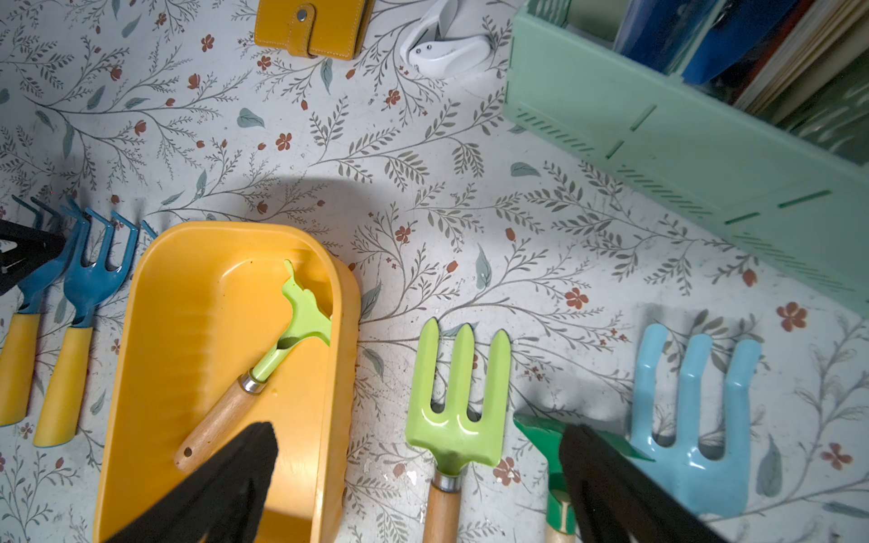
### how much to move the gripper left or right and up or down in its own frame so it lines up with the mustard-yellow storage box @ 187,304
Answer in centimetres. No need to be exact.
The gripper should go 20 centimetres left and 5 centimetres down.

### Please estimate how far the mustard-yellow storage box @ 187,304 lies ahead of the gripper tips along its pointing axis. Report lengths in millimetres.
151 millimetres from the fingertips.

